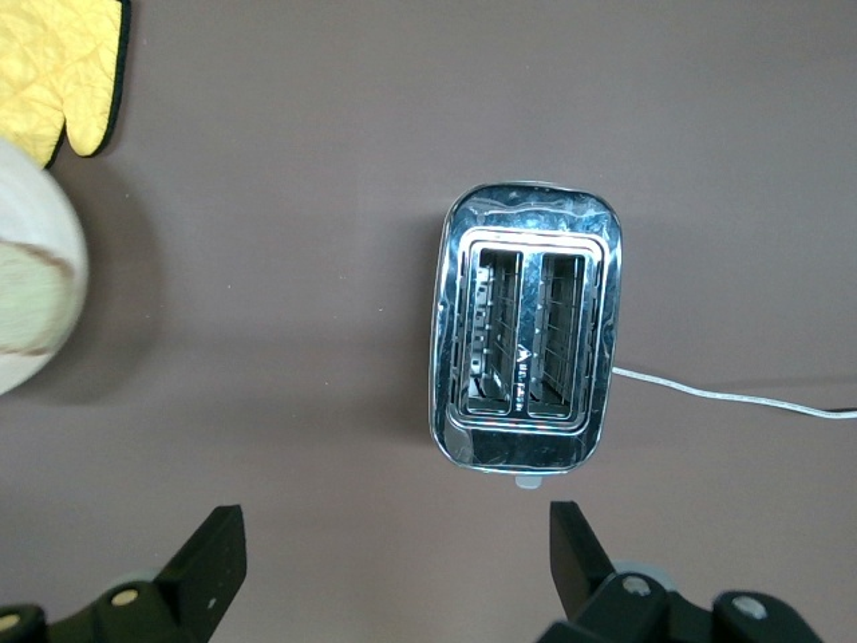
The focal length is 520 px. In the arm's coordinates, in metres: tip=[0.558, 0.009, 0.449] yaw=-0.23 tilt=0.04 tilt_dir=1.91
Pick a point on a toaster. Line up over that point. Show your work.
Toaster: at (525, 347)
Going straight down, the gripper lands at: (427, 342)
Error right in the image ≈ 0.087 m
Error up in the image ≈ 0.015 m
Image right, in the arm's axes = (cos(yaw), sin(yaw)) = (cos(-0.23), sin(-0.23)) = (0.974, -0.228)
Image up, in the arm's axes = (-sin(yaw), cos(yaw)) = (0.228, 0.974)
Move = error right × image right + error up × image up = 0.087 × (0.974, -0.228) + 0.015 × (0.228, 0.974) = (0.088, -0.005) m
Goal = tip + move = (0.558, 0.009) + (0.088, -0.005) = (0.646, 0.004) m
Length of the move = √(0.088² + (-0.005)²) = 0.088 m
Lined up before the move (within 0.02 m)? 0.088 ≥ 0.02, so no
